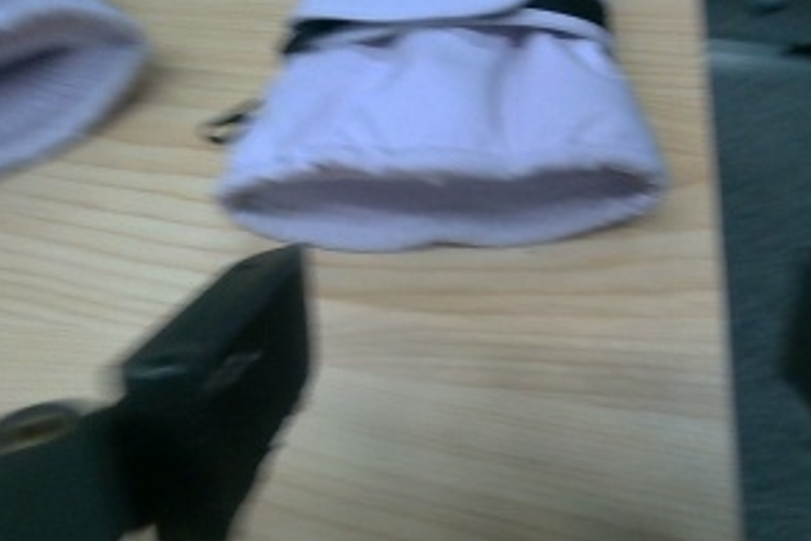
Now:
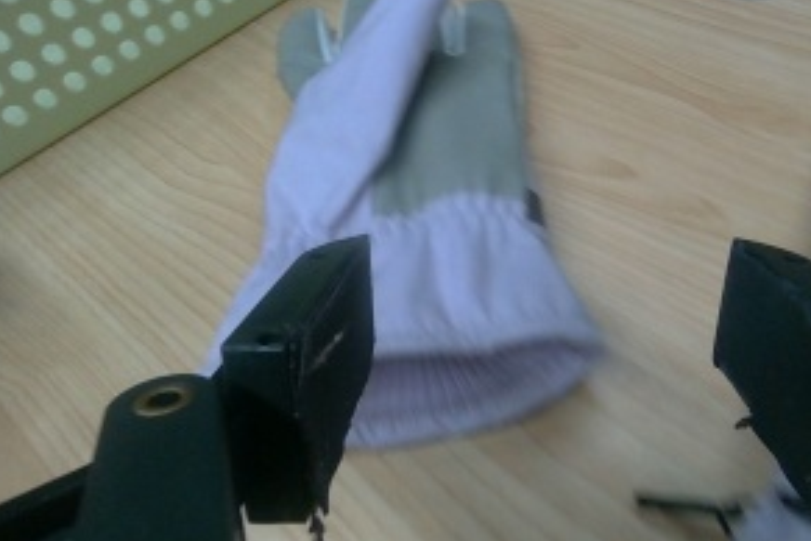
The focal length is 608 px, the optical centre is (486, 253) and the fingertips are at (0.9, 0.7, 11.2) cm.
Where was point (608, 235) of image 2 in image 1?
[168, 4]
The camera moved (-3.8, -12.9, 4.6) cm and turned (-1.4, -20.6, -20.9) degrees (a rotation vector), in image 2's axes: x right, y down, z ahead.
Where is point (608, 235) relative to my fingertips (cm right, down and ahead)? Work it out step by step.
In image 1: (168, 4)
Lens distortion: small
With the camera's turn undone = (168, 4) rotated by (1.4, 20.6, 20.9) degrees = (505, -44)
Shift in y = -44 − 235 = -279 px
Pixels from centre = -44 − 253 = -297 px
Depth = (focal length × move down − pixels from centre × move ahead) ÷ shift = (608 × (-12.9) − (-297) × 4.6) ÷ (-279) = (-7843.2 − (-1366.2)) ÷ (-279) = -6477 ÷ (-279) = 23.2 cm
Right of the camera = (x − centre x) × depth ÷ focal length = (608 − 486) × 23.2 ÷ 608 = 4.7 cm
Down from the camera = (y − centre y) × depth ÷ focal length = (235 − 253) × 23.2 ÷ 608 = -0.7 cm
Offset = (right, down, depth) − fingertips = (4.7, -0.7, 23.2) − (0.9, 0.7, 11.2) = (3.8, -1.4, 12.0) cm
Between the fingers? no
